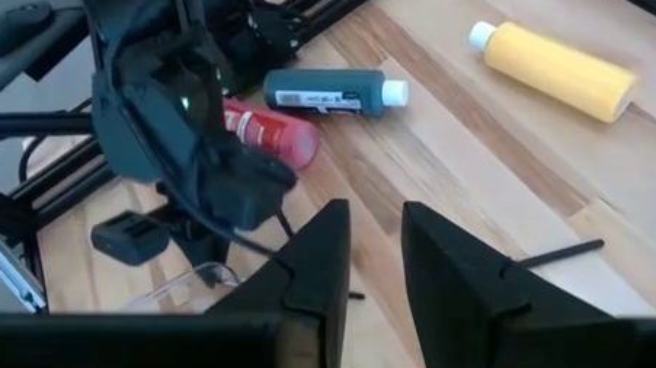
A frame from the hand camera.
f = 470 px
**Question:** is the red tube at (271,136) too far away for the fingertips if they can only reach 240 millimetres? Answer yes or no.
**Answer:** Yes.

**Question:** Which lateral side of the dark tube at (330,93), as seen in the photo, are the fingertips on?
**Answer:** Right.

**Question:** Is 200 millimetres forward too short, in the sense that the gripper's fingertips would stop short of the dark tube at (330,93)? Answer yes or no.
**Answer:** Yes.

